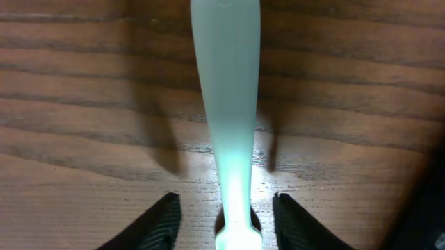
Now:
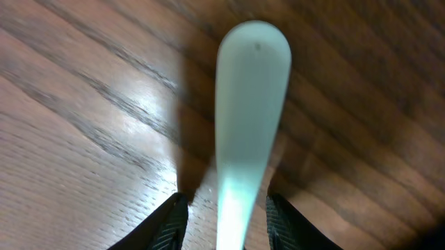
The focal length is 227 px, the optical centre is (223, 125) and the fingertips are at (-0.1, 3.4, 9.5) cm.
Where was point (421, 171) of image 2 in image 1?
[400, 62]
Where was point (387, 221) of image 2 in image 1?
[401, 126]
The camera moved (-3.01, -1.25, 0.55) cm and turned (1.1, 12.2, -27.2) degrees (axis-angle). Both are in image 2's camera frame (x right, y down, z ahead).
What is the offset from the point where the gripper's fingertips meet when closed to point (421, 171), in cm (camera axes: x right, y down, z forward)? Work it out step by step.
Match in image 1: (400, 62)
Lens distortion: small
Without the rotation = (400, 62) rotated by (-1.1, -12.2, 27.2) degrees = (340, 140)
Shift in x = 340 − 421 = -81 px
Pixels from centre = 340 − 223 = 117 px
Depth = (focal length × move right − pixels from centre × move ahead) ÷ shift = (227 × (-3.01) − 117 × 0.55) ÷ (-81) = (-683.27 − 64.35) ÷ (-81) = -747.62 ÷ (-81) = 9.2 cm
Right of the camera ≈ 8.2 cm
Down from the camera ≈ 1.9 cm
Offset = (right, down, depth) − fingertips = (8.2, 1.9, 9.2) − (-0.1, 3.4, 9.5) = (8.3, -1.5, -0.3) cm
Between the fingers? no
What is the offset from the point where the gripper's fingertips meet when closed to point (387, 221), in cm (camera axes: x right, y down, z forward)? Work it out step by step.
Match in image 1: (401, 126)
Lens distortion: small
Without the rotation = (401, 126) rotated by (-1.1, -12.2, 27.2) degrees = (317, 191)
Shift in x = 317 − 387 = -70 px
Pixels from centre = 317 − 223 = 94 px
Depth = (focal length × move right − pixels from centre × move ahead) ÷ shift = (227 × (-3.01) − 94 × 0.55) ÷ (-70) = (-683.27 − 51.7) ÷ (-70) = -734.97 ÷ (-70) = 10.5 cm
Right of the camera = (x − centre x) × depth ÷ focal length = (387 − 223) × 10.5 ÷ 227 = 7.6 cm
Down from the camera = (y − centre y) × depth ÷ focal length = (221 − 125) × 10.5 ÷ 227 = 4.4 cm
Offset = (right, down, depth) − fingertips = (7.6, 4.4, 10.5) − (-0.1, 3.4, 9.5) = (7.7, 1.0, 1.0) cm
Between the fingers? no
